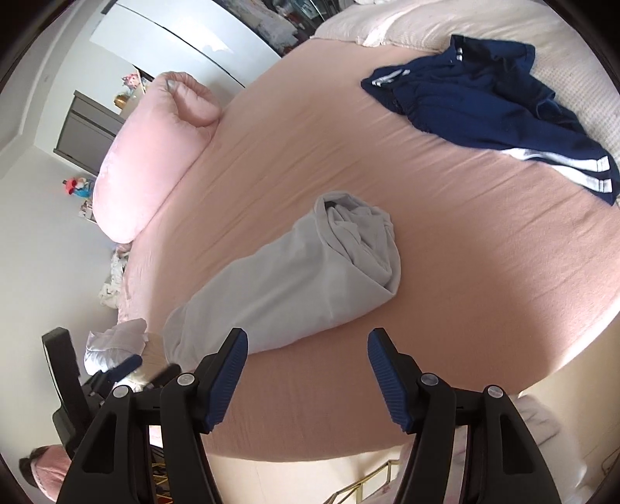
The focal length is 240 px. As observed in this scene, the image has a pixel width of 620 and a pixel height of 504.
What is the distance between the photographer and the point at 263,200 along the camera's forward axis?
39.9 centimetres

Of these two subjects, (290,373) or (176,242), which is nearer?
(290,373)

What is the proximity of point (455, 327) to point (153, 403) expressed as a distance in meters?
0.196

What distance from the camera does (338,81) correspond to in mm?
421

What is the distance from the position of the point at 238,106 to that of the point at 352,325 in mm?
1048

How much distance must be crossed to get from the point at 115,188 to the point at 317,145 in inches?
39.92

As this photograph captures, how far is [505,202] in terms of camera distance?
162 mm

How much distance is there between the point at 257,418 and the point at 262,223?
284mm

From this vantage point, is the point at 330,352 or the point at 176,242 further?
the point at 176,242

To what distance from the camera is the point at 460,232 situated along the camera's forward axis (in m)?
0.183

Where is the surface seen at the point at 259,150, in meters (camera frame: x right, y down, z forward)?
(-0.117, -0.274, 0.494)

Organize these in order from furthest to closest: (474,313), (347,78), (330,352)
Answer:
(347,78), (330,352), (474,313)

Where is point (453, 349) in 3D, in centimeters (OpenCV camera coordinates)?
(11.0, 6.1, 15.6)

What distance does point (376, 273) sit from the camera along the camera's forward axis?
0.185 meters

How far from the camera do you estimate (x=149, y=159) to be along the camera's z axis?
74.6 cm

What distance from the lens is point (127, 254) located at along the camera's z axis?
75.55 inches

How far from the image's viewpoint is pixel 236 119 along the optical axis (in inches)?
29.62

